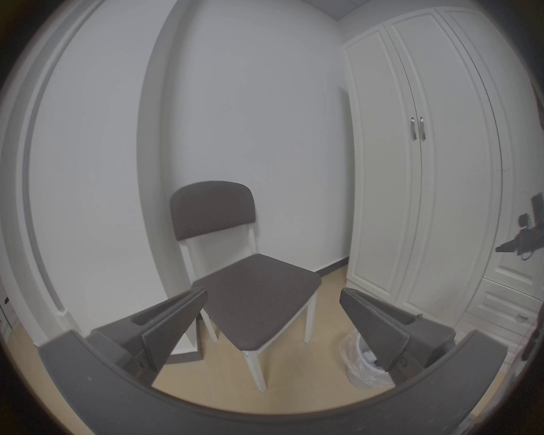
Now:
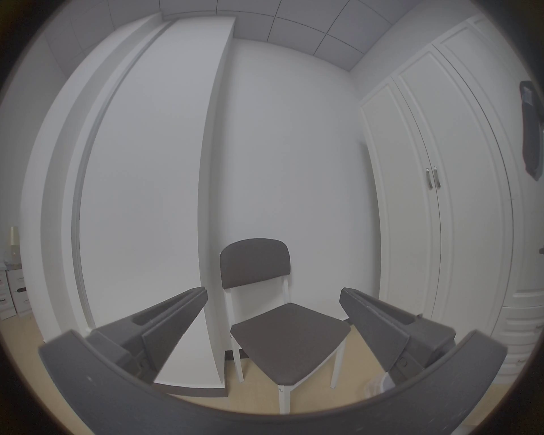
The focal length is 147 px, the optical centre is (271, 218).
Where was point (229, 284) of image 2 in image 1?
[183, 235]
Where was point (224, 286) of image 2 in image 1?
[178, 238]
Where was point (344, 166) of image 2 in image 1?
[319, 109]
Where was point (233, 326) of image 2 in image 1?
[194, 282]
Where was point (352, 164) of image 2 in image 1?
[329, 108]
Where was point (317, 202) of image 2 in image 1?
[286, 144]
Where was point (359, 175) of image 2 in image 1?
[336, 121]
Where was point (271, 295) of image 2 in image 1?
[236, 247]
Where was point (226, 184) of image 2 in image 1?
[179, 122]
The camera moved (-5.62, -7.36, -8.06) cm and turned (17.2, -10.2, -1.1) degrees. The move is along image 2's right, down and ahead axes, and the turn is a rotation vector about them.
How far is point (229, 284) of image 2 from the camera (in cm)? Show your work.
Same point in image 1: (183, 235)
Lens distortion: too large to triangulate
Depth by eye ≈ 57.1 cm
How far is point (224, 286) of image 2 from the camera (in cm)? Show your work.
Same point in image 1: (178, 238)
Lens distortion: too large to triangulate
Depth by eye ≈ 56.7 cm
